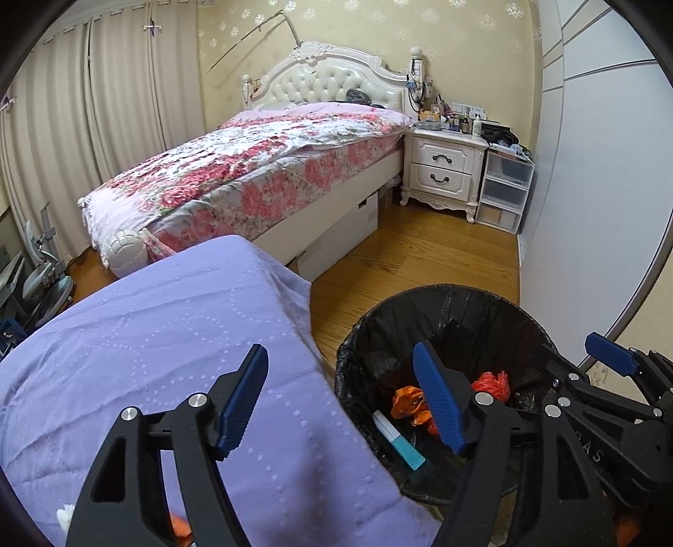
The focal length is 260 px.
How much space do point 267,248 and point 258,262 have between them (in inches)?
21.27

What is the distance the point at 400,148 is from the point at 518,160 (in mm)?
759

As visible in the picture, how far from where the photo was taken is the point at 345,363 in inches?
9.71

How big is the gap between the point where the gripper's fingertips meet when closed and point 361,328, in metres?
0.154

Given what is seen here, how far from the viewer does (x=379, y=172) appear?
1310 mm

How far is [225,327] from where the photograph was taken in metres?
0.195

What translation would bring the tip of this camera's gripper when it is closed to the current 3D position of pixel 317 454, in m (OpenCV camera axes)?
(-0.012, 0.061, -0.010)

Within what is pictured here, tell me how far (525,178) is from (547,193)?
435 mm

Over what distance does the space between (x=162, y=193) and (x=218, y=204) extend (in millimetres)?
151

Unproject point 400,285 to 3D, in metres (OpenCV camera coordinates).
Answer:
(0.270, 0.013, 1.133)

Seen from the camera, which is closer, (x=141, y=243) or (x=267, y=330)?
(x=267, y=330)

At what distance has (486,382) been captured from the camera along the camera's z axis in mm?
262

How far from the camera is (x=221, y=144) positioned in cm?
102.7

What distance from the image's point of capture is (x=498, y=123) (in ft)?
4.141

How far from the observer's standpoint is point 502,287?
107.4 cm

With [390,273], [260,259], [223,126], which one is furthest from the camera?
[223,126]

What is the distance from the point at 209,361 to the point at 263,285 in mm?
88

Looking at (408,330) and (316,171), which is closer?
(408,330)

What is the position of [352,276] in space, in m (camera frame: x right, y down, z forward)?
(0.058, -0.027, 1.192)

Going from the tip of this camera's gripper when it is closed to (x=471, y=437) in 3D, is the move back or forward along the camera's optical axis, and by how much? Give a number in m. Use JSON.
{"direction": "back", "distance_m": 0.072}

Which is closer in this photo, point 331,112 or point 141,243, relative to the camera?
point 141,243

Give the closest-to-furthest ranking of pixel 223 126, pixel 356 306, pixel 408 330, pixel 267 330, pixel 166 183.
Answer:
pixel 267 330 → pixel 408 330 → pixel 166 183 → pixel 356 306 → pixel 223 126

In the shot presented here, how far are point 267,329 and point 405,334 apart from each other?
0.179 m

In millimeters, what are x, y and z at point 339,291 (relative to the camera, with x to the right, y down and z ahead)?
(-2, 38, 1122)

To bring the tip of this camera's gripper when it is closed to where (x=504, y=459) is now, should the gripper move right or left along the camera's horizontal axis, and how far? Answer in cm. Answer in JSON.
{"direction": "right", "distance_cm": 4.3}

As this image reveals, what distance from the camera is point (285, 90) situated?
1875 millimetres

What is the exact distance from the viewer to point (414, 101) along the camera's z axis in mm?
1484
